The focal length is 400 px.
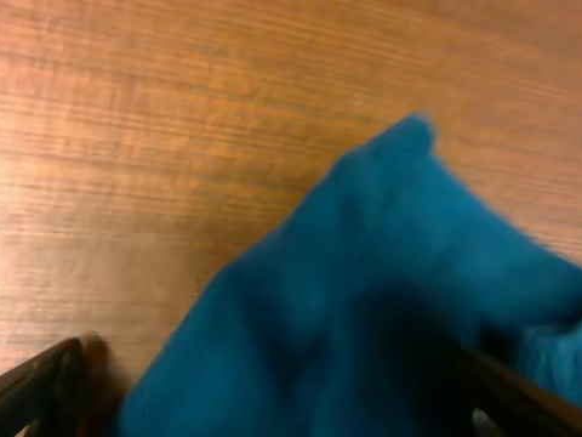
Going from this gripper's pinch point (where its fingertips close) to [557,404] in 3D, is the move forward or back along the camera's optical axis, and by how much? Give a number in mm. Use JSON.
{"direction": "back", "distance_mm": 29}

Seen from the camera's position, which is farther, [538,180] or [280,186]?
[538,180]

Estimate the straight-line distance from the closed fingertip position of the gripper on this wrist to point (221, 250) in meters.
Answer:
0.035

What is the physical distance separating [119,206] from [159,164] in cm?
1.7

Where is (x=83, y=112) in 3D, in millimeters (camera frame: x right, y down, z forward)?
(-59, -30, 107)

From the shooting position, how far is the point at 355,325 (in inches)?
4.72

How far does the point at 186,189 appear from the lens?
114mm

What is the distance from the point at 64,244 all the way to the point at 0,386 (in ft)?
0.143

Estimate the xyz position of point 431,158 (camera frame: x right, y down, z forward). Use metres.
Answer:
(0.049, -0.021, 0.143)

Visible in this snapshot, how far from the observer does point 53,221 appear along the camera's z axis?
0.332 ft

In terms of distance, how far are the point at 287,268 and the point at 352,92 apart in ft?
0.214

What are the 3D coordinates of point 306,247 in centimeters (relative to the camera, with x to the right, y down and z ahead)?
(0.4, 0.9, 12.1)

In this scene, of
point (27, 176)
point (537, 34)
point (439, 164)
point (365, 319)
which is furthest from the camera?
point (537, 34)

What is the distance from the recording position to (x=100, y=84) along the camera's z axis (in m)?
0.110

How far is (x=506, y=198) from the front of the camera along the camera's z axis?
153 mm

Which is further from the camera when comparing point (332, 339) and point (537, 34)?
point (537, 34)

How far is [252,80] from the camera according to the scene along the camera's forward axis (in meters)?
0.126

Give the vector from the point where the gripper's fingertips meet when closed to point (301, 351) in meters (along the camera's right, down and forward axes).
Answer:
(0.010, 0.004, 0.019)

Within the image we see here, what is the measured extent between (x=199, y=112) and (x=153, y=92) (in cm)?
1.4

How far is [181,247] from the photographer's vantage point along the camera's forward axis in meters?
0.111

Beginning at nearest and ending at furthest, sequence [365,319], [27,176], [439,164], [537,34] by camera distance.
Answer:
1. [27,176]
2. [365,319]
3. [439,164]
4. [537,34]

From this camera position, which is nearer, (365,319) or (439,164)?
(365,319)

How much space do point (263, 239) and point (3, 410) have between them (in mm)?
74

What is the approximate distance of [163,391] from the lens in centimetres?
10.2

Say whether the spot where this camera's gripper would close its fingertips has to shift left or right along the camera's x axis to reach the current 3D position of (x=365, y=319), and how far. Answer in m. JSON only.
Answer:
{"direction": "right", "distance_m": 0.029}

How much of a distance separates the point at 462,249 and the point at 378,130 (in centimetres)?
5.0

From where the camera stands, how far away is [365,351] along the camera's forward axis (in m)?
0.119
